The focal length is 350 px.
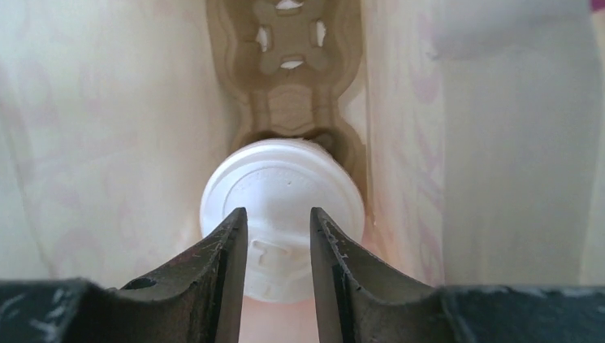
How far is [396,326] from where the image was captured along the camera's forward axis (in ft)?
0.156

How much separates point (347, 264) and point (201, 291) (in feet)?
0.120

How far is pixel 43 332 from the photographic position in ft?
0.099

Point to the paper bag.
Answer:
[90,132]

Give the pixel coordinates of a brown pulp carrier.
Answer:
(291, 107)

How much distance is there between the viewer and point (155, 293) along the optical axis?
0.207 feet

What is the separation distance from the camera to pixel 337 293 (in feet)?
0.262

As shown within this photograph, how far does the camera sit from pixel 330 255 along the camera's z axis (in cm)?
9.7

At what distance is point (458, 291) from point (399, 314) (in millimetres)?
12

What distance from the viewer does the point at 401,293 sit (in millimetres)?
68

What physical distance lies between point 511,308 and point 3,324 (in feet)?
0.153

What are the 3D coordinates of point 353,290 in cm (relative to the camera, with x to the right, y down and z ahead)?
(1.0, 2.4, 7.2)

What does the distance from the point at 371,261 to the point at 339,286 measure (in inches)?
0.56

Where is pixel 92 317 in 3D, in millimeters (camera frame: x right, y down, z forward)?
(-21, 14, 33)

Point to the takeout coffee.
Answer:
(283, 179)

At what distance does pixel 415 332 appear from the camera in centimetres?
4.3

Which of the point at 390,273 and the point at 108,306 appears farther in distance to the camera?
the point at 390,273

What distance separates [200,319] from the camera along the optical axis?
0.207 feet

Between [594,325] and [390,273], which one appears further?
[390,273]
